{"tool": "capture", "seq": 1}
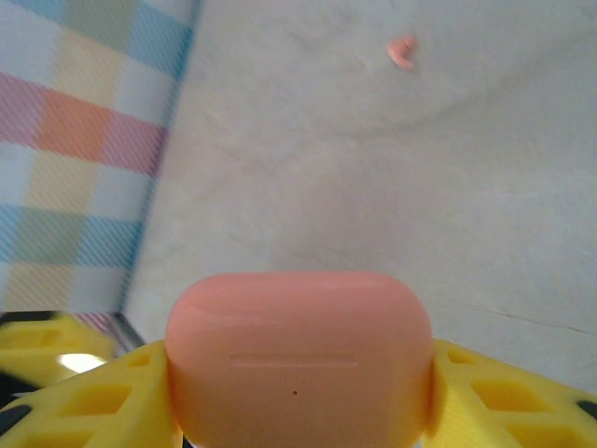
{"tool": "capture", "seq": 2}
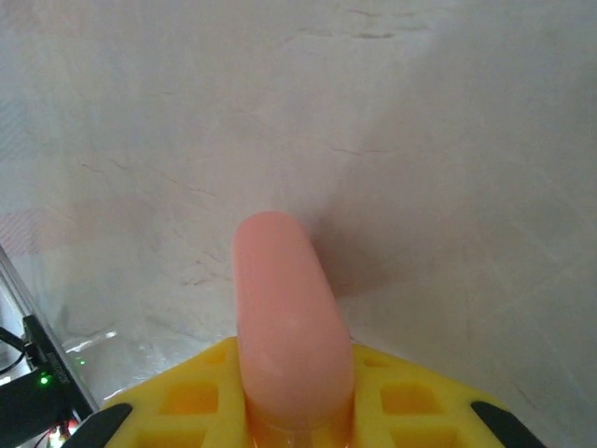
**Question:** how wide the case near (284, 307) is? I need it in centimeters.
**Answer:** 2.0 cm

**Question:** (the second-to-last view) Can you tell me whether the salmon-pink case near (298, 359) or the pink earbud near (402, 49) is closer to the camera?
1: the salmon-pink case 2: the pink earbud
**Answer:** 1

